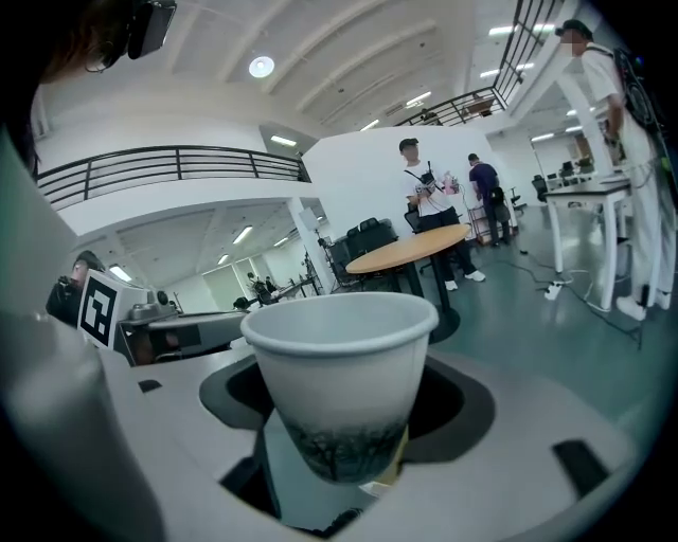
- What's the distance from my viewpoint to point <466, 283>, in m? Number only.
= 1.56
- Quick one: depth of point <311, 212>, in m? Number only.
= 2.77
- Report the point-to-point distance between point <466, 283> and point <340, 143>. In m, please. Number only.
= 3.77
- Tell me the distance from the viewpoint to point <215, 140>. In m, please. Number only.
= 2.31
